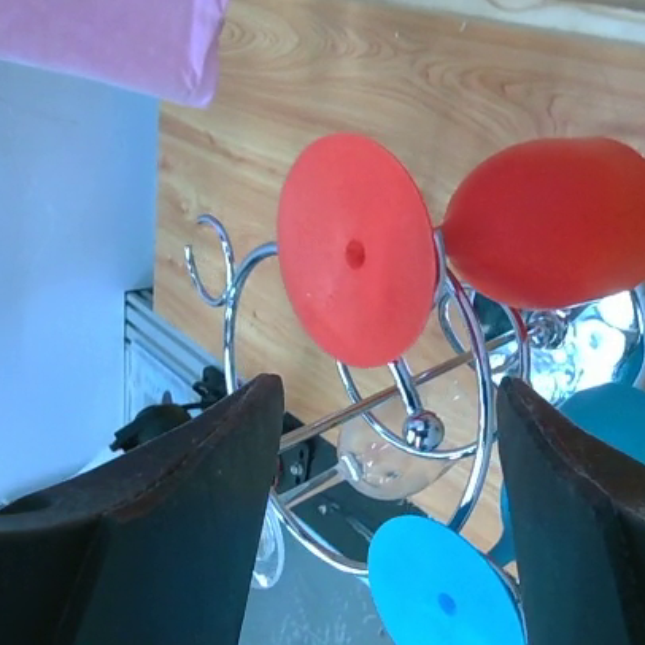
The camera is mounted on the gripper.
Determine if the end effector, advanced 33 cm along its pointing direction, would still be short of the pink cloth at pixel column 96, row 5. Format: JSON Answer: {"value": false}
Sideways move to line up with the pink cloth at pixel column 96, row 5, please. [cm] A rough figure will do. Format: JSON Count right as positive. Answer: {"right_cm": -16}
